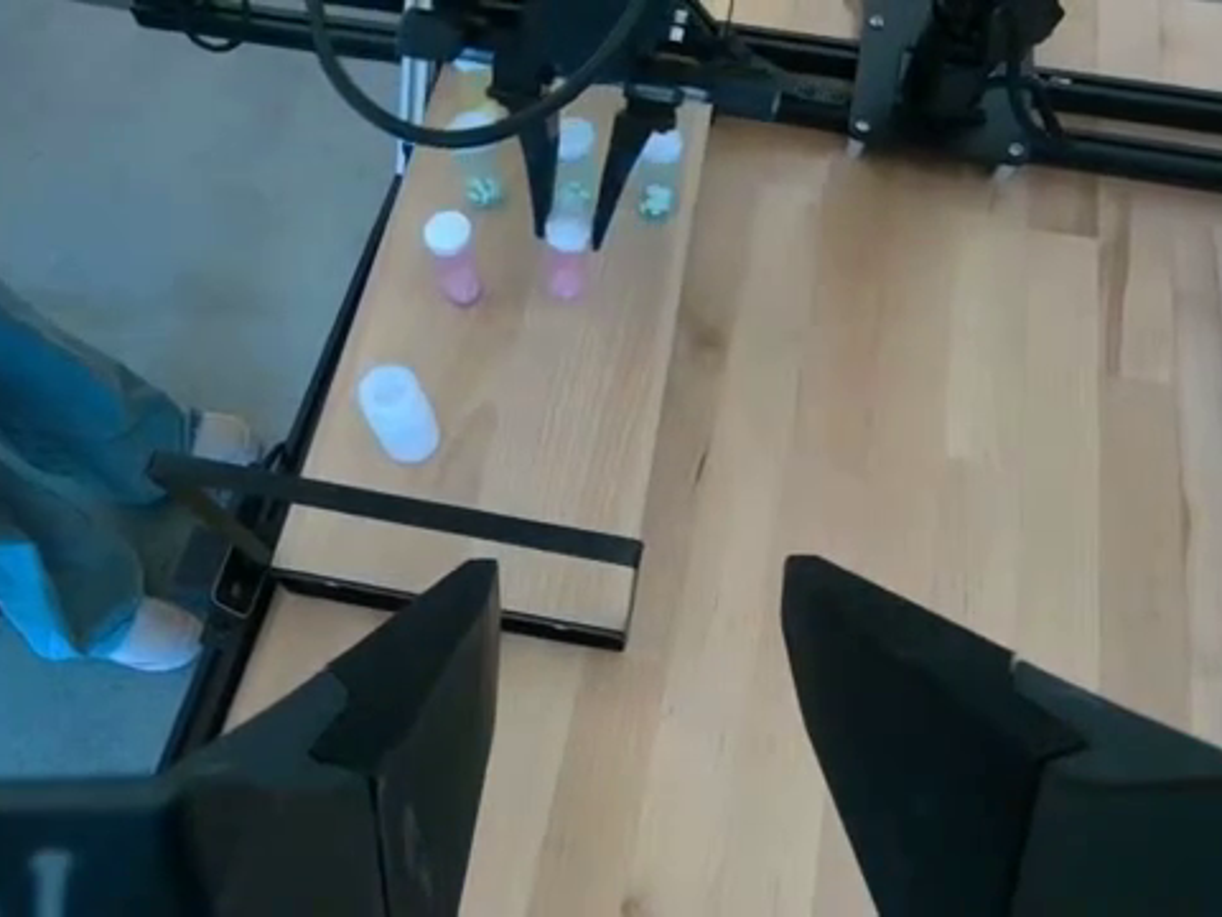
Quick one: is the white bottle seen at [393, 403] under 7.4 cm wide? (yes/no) Yes
